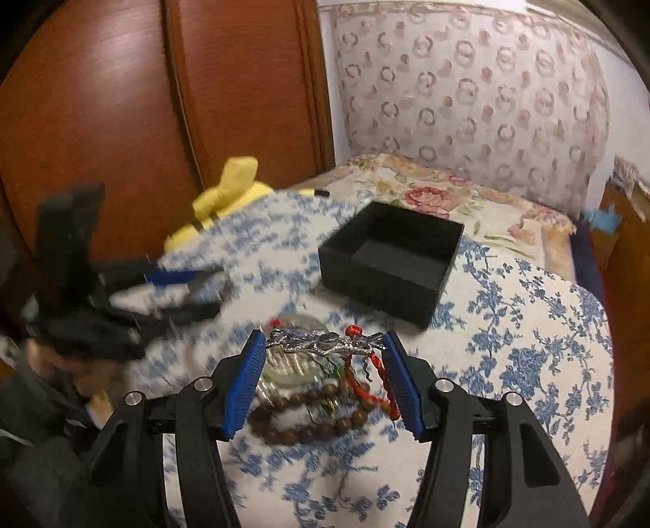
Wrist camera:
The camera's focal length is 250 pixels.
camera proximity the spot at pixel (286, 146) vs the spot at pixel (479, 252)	spot at pixel (479, 252)
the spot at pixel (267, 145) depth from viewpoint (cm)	101.1
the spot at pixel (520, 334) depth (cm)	20.3
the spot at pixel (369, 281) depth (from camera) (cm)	23.5
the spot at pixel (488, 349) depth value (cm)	19.9
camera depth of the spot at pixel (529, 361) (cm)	17.7
